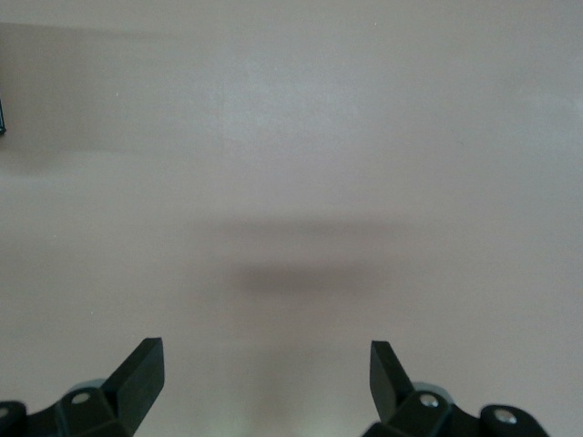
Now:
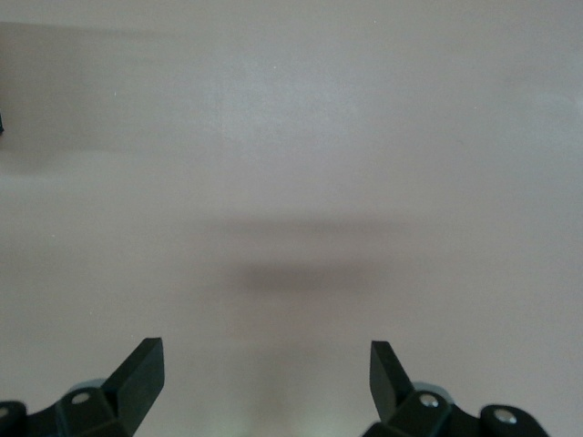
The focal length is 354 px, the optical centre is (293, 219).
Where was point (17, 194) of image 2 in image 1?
[19, 194]
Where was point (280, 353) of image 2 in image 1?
[280, 354]
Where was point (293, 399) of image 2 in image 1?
[294, 399]
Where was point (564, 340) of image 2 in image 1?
[563, 341]
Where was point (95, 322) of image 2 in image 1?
[95, 322]
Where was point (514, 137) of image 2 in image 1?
[513, 138]
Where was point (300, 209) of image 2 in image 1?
[300, 210]
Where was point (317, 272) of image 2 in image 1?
[318, 273]
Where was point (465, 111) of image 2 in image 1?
[465, 112]
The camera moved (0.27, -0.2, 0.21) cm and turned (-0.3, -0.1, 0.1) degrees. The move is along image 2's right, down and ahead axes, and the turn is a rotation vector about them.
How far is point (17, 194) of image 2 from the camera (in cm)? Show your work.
Match in image 1: (19, 194)
Lens distortion: small
With the camera's turn undone = (19, 194) rotated by (0.3, 0.1, -0.1) degrees = (20, 193)
Shift in x = 20 - 17 = 3 px, too small to triangulate
Estimated depth ≈ 54.9 cm
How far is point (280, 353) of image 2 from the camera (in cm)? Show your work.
Match in image 1: (280, 354)
Lens distortion: small
With the camera's turn undone = (280, 354) rotated by (0.3, 0.1, -0.1) degrees = (281, 352)
Shift in x = 281 - 280 = 1 px, too small to triangulate
Estimated depth ≈ 60.8 cm
